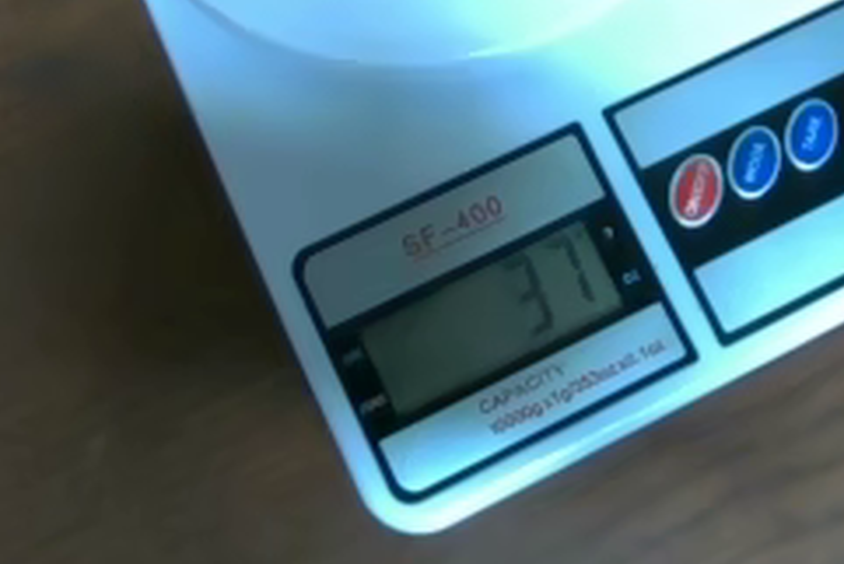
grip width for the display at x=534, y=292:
2 cm
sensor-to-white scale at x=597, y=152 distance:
24 cm
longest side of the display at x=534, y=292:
5 cm
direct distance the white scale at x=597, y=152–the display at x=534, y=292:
3 cm
